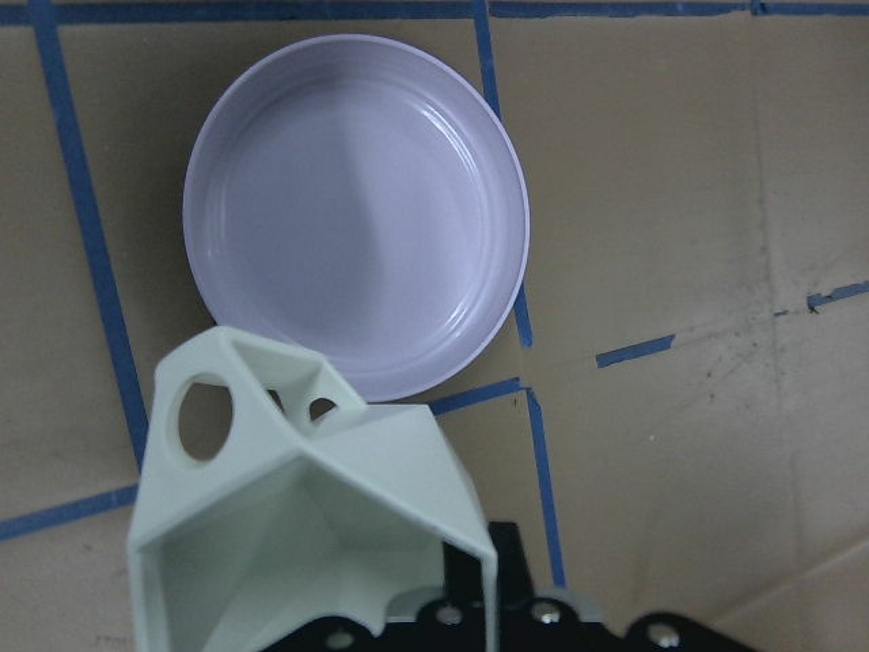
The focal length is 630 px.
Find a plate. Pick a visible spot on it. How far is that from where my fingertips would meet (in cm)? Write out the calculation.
Where the fingertips would meet: at (486, 553), depth ~ 16.0 cm
Plate: at (357, 197), depth ~ 34.7 cm
Ahead = object depth - fingertip depth = 34.7 - 16.0 = 18.7 cm
Right of the fingertips ~ -5.8 cm
Down from the fingertips ~ -12.9 cm
Distance = sqrt(ahead**2 + right**2 + down**2) = sqrt(18.7**2 + (-5.8)**2 + (-12.9)**2) = 23.4 cm
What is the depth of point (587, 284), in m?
0.40
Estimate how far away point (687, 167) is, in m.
0.41
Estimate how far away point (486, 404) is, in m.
0.38
